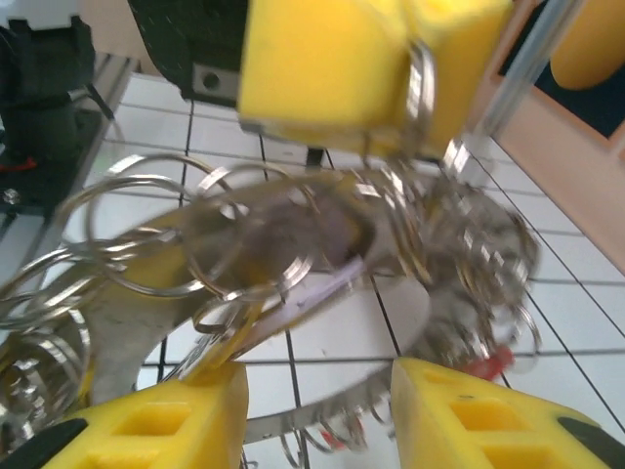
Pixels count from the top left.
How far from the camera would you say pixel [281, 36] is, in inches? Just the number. 2.7
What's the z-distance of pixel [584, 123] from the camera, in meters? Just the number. 0.661
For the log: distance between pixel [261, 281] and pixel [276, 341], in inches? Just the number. 10.3
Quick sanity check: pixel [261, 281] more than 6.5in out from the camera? No.
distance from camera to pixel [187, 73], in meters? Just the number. 0.134
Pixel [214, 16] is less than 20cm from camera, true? Yes.
